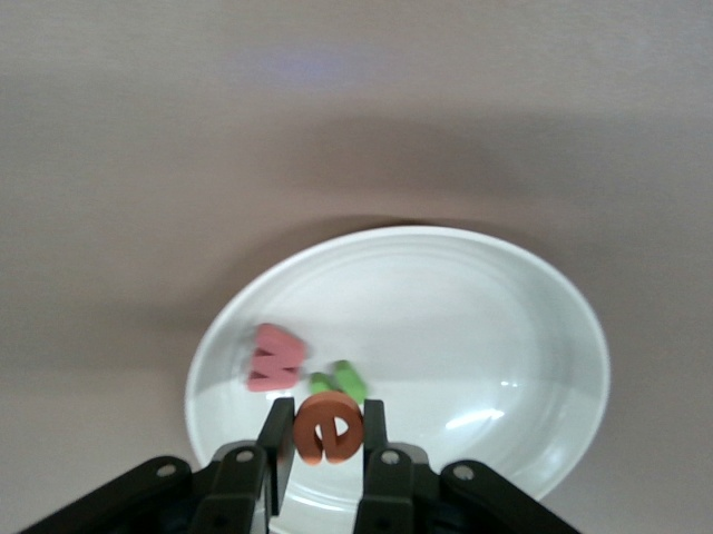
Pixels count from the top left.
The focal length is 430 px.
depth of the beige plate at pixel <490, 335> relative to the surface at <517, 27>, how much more 0.050 m
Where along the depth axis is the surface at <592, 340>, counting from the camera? 0.195 m
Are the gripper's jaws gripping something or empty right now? Gripping something
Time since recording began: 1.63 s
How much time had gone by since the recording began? 1.63 seconds had gone by since the recording began.
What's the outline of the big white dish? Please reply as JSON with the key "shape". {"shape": "round"}
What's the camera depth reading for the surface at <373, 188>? 0.183 m
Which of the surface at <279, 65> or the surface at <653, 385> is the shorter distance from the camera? the surface at <279, 65>
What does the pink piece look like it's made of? The pink piece looks like it's made of foam.
